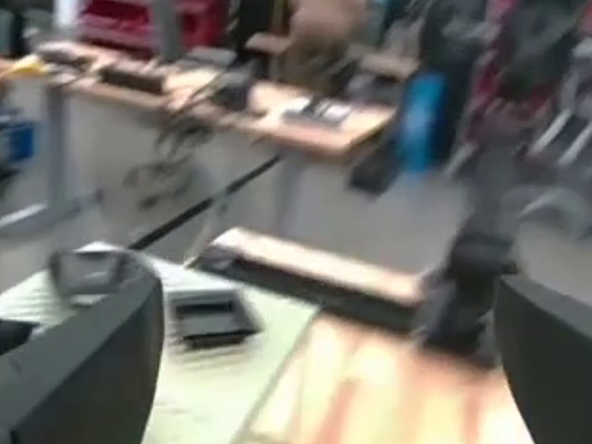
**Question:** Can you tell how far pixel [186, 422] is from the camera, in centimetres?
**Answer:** approximately 38.1 centimetres

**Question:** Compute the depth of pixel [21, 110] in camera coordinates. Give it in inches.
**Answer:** approximately 142.9 inches

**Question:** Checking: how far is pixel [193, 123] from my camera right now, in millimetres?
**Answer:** approximately 2194 millimetres

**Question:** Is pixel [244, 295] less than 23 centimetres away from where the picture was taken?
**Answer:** no

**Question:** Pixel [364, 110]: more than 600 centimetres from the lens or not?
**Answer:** no

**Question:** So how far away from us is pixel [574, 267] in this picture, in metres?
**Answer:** approximately 3.295 metres

